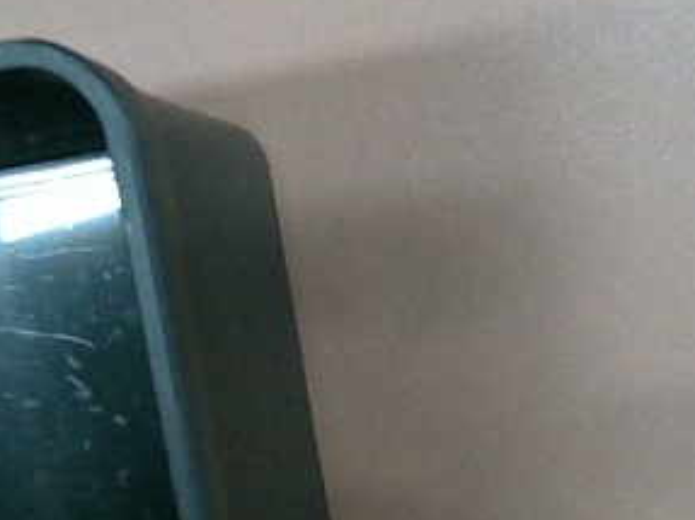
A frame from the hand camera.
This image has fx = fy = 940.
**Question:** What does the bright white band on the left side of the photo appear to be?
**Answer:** A reflection of light

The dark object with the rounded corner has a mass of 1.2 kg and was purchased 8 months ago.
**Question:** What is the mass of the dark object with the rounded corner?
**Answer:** The dark object has a mass of 1.2 kg.

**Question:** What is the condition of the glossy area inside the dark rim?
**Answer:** The glossy area is scratched and marked.

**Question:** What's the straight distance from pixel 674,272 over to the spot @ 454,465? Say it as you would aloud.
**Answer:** Sixty-eight millimetres.

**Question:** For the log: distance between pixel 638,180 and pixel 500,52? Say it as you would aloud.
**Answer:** Forty-one millimetres.

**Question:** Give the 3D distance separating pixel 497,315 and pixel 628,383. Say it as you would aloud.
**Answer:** Thirty-three millimetres.

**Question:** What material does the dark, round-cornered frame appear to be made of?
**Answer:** The dark frame appears to be made of plastic.

